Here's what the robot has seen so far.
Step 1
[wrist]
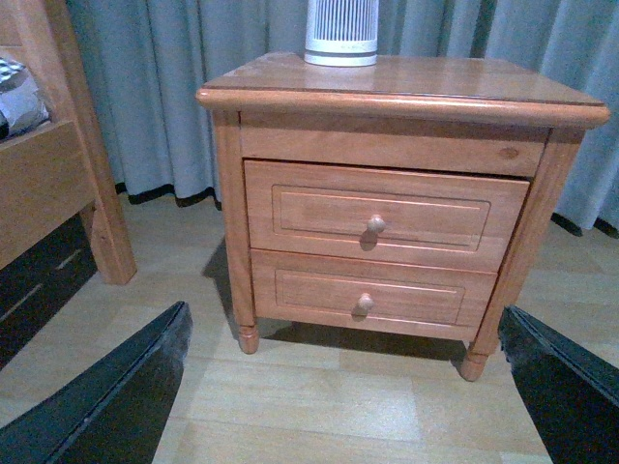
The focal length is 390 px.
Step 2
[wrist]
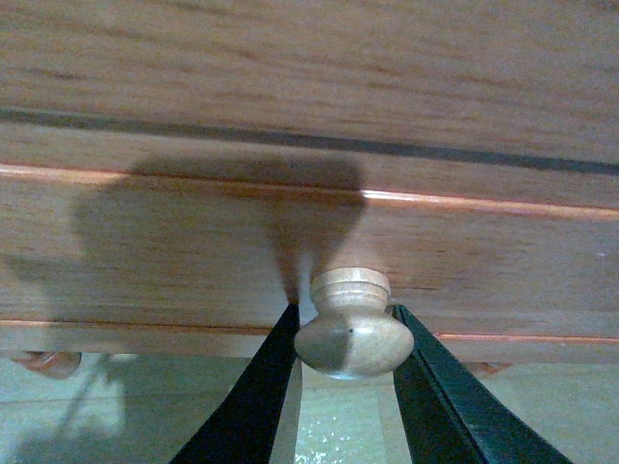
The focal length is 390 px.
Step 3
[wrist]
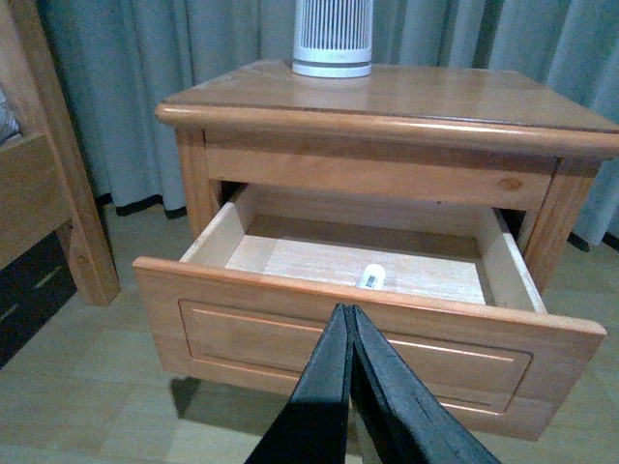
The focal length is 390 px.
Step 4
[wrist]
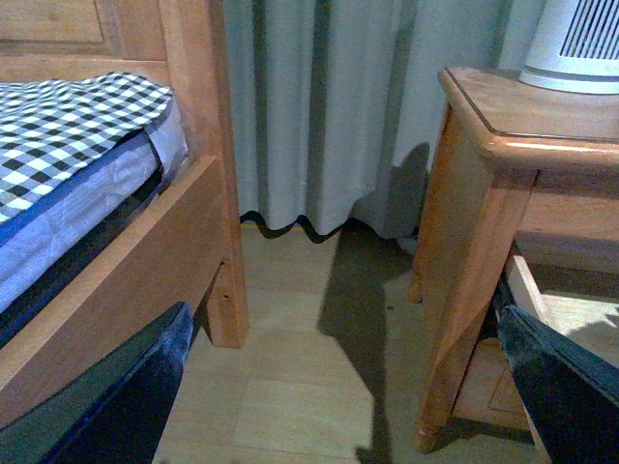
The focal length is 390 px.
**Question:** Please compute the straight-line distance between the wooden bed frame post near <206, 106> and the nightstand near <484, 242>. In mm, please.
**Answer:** approx. 360mm

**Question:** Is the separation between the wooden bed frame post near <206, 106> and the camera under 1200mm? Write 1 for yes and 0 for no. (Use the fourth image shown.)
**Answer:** 1

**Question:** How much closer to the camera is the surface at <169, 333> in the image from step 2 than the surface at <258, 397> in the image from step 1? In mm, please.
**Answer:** 539mm

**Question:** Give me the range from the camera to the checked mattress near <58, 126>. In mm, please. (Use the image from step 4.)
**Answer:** approx. 329mm

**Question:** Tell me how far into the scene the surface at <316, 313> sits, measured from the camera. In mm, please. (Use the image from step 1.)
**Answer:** approx. 595mm

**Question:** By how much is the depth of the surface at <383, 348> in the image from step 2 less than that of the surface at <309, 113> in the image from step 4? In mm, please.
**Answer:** 836mm

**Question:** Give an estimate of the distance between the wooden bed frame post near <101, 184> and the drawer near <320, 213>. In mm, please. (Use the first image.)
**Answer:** approx. 503mm

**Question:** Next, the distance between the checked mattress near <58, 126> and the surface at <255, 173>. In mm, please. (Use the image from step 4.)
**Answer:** approx. 690mm

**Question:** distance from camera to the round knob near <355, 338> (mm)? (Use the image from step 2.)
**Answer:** approx. 70mm

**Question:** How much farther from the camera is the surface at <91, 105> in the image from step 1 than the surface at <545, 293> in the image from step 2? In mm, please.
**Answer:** 608mm

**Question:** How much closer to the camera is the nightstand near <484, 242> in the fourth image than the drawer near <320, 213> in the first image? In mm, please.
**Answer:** 117mm

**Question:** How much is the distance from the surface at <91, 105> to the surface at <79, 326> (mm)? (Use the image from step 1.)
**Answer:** approx. 443mm

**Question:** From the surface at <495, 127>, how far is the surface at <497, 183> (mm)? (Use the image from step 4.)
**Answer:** approx. 50mm

